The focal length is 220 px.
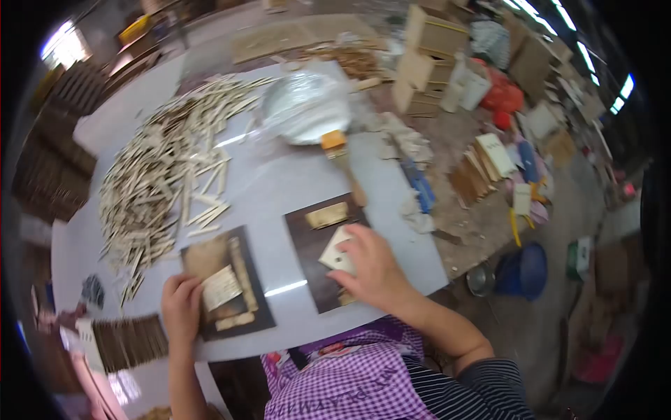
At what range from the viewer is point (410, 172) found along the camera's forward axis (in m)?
0.434

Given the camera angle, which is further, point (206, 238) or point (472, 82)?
point (472, 82)

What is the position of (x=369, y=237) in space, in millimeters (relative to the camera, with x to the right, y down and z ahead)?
(61, 34, 324)

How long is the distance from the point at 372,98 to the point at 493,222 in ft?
1.574

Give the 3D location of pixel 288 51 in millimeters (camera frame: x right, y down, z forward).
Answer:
(-144, -565, 578)

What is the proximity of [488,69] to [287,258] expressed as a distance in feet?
2.640

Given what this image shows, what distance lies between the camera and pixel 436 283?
0.371m

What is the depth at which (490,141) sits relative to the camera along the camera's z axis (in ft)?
1.040

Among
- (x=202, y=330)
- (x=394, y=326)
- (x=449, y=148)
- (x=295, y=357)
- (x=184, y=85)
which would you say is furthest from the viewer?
(x=184, y=85)

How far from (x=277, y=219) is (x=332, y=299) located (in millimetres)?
174

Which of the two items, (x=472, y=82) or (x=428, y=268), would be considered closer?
(x=428, y=268)

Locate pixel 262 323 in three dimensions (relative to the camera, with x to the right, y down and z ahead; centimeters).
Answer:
(-11.9, 19.1, 33.3)

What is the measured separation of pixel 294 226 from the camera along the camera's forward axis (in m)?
0.386

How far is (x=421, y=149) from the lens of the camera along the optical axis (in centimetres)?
44.4

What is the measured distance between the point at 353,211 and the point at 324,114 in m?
0.205

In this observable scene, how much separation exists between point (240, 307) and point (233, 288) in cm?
3.6

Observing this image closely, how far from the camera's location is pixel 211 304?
0.323 metres

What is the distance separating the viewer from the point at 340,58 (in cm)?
55.8

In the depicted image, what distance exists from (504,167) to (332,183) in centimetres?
34.7

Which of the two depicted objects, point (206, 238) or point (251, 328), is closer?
point (251, 328)

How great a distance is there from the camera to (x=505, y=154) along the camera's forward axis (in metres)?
0.310

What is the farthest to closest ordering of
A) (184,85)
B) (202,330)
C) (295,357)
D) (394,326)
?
(184,85)
(394,326)
(295,357)
(202,330)

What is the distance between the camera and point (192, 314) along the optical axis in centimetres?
28.3
